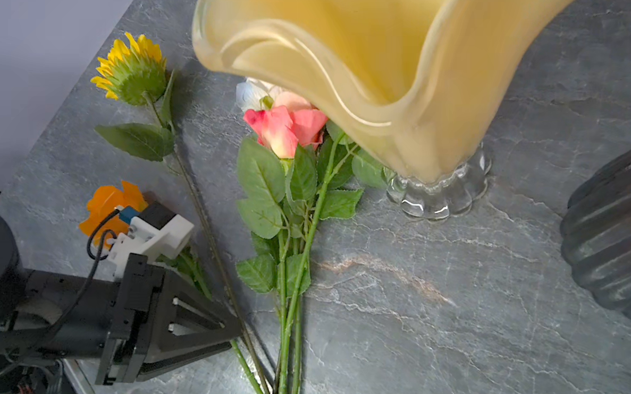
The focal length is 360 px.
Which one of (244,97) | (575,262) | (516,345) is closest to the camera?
(575,262)

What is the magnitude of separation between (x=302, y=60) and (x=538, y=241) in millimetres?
242

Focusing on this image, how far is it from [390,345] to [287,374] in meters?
0.097

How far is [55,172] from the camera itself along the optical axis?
526 mm

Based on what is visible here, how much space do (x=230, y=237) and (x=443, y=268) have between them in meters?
0.215

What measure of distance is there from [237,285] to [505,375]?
248 millimetres

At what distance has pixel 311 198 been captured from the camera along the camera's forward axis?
1.091 feet

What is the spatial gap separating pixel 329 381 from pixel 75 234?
1.232 feet

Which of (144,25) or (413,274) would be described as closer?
(413,274)

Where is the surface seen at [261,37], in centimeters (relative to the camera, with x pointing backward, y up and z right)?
(-11.9, 4.7, -1.7)

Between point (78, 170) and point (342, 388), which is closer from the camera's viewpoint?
point (342, 388)

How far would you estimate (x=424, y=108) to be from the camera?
112 millimetres

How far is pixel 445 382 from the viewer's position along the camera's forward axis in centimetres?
26.1

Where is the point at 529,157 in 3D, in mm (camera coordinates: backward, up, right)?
(-288, 30, 177)

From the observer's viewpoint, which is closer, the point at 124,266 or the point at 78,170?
the point at 124,266

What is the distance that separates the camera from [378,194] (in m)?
0.330

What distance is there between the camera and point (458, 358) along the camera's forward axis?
26.3cm

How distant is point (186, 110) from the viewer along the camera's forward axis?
0.459 meters

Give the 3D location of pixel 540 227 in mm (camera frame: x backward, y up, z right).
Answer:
(-269, -23, 177)

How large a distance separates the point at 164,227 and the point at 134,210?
43 mm

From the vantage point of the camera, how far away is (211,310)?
316mm

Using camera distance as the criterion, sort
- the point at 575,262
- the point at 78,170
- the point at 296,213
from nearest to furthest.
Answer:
the point at 575,262
the point at 296,213
the point at 78,170

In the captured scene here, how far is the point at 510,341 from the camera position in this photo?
253 mm
